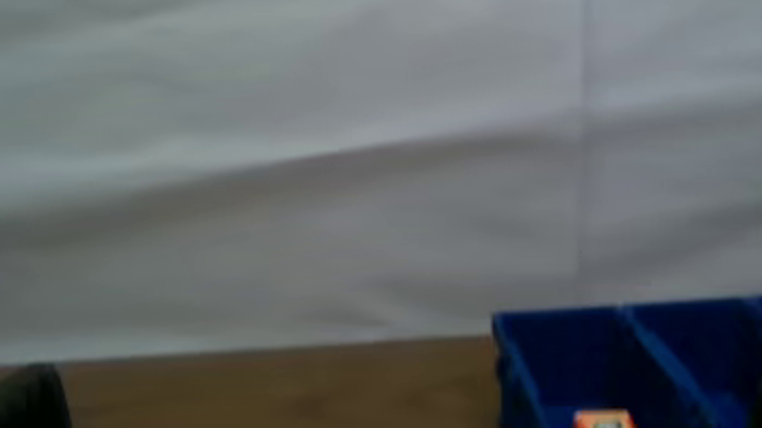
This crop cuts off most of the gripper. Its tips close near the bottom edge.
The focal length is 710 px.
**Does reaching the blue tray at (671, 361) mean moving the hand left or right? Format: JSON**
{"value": "right"}

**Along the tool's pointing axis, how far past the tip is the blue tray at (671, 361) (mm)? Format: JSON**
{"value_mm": 277}

